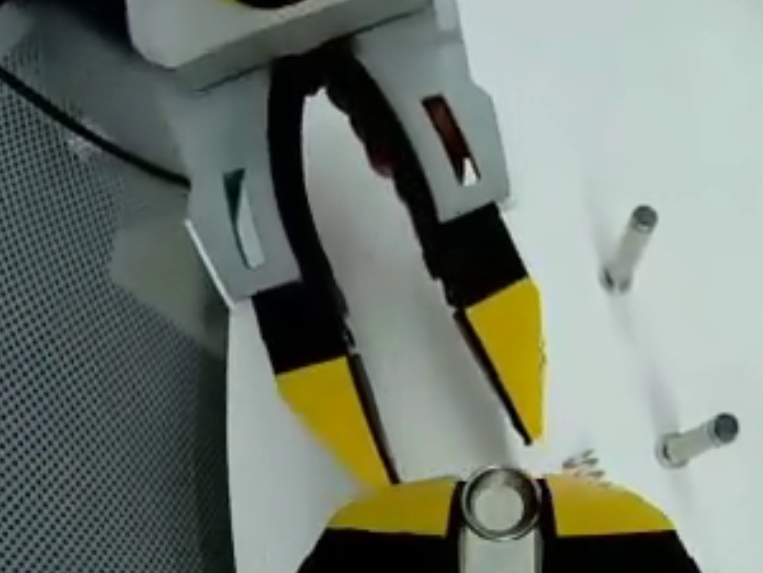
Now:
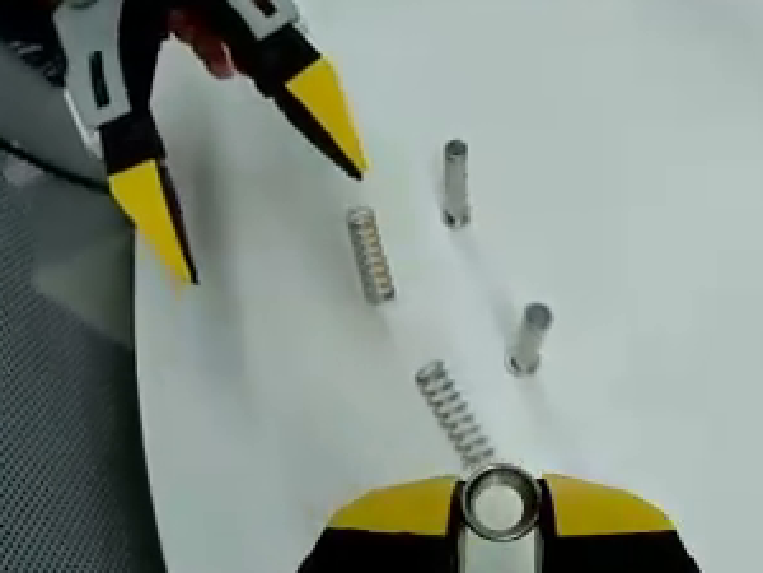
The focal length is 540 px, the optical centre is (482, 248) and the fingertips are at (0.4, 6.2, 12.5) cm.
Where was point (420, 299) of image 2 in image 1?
[572, 371]
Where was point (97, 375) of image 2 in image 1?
[178, 382]
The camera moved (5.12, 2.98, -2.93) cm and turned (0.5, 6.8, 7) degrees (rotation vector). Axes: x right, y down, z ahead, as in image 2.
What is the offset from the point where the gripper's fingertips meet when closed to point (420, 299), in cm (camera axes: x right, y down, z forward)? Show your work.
In image 1: (572, 371)
Lens distortion: small
With the camera's turn undone = (572, 371) rotated by (-0.5, -6.8, -7) degrees = (522, 366)
Disparity in x = 522 - 420 = 102 px
Pixels from centre = 522 - 482 = 40 px
Depth = (focal length * move right - pixels from centre * move ahead) / disparity = (540 * 5.12 - 40 * (-2.93)) / 102 = (2764.8 - (-117.2)) / 102 = 2882 / 102 = 28.3 cm
Right of the camera = (x - centre x) * depth / focal length = (420 - 482) * 28.3 / 540 = -3.2 cm
Down from the camera = (y - centre y) * depth / focal length = (299 - 248) * 28.3 / 540 = 2.7 cm
From the fingertips = (right, down, depth) - fingertips = (-3.2, 2.7, 28.3) - (0.4, 6.2, 12.5) = (-3.6, -3.5, 15.8) cm
Is that point where the fingertips would close? no
